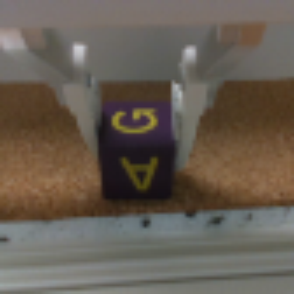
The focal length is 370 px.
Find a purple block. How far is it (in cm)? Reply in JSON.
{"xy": [138, 141], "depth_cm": 16.2}
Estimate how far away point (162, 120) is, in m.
0.171
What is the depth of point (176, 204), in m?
0.181
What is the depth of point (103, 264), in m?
0.159
